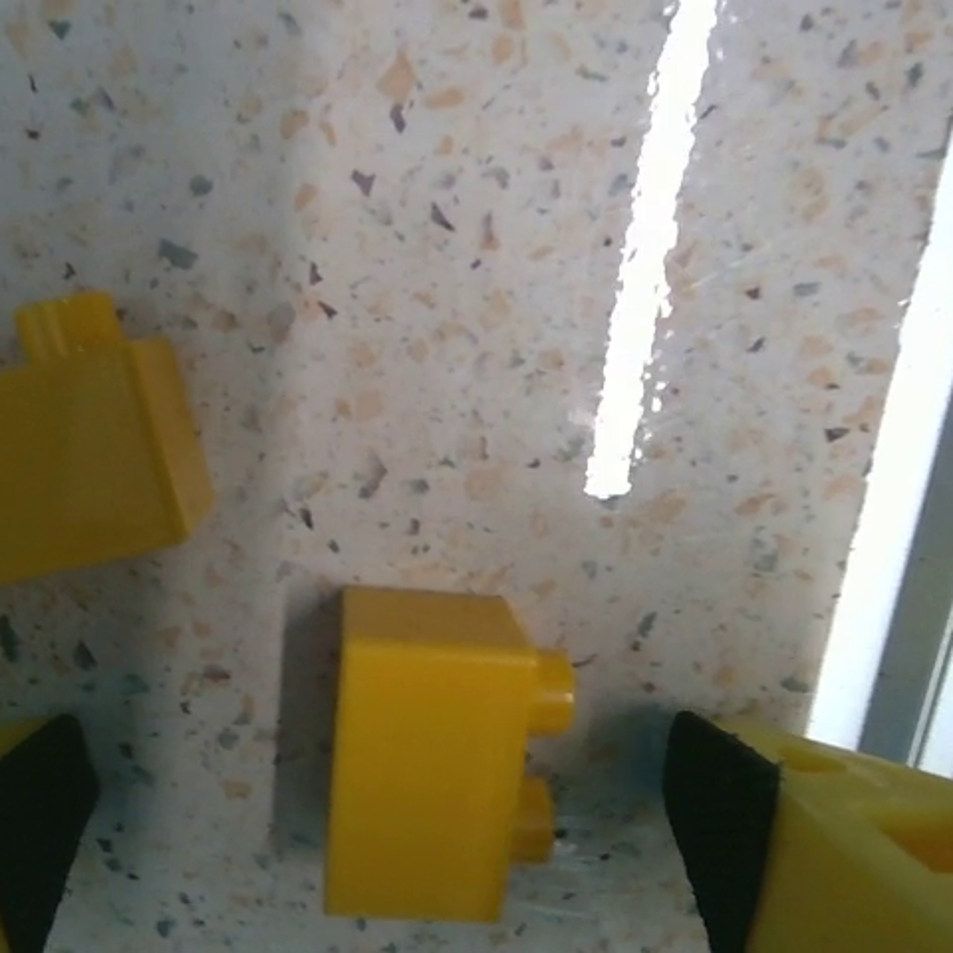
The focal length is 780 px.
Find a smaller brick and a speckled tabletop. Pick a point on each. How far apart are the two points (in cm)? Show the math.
Smaller brick: pixel (425, 779), depth ≈ 7.8 cm
Speckled tabletop: pixel (525, 239), depth ≈ 8.1 cm
Gap in the image plane ≈ 5.6 cm
Depth gap = 8.1 - 7.8 = 0.3 cm
Total distance = √(gap in the image plane² + depth gap²) = √(5.6² + 0.3²) = 5.6 cm
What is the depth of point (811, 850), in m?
0.064
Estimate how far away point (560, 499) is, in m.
0.087
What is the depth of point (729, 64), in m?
0.078
